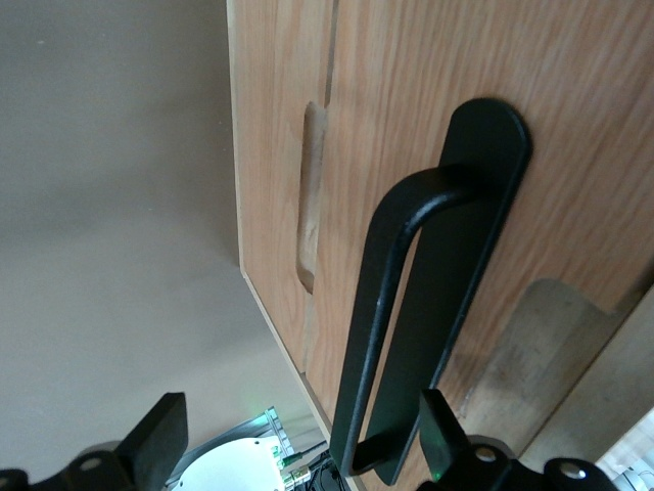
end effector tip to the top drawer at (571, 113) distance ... 5.1 inches
